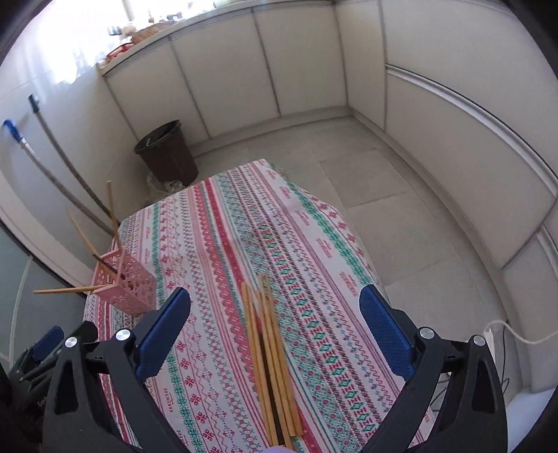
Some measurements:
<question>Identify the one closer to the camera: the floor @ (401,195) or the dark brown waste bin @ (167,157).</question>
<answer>the floor</answer>
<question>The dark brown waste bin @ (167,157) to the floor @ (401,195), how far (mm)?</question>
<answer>980 millimeters</answer>
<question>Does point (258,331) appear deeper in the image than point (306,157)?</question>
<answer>no</answer>
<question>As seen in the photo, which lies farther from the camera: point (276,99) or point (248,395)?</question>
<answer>point (276,99)</answer>
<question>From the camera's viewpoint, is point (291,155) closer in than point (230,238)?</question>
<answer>no</answer>
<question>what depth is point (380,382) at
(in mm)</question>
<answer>186 millimeters</answer>
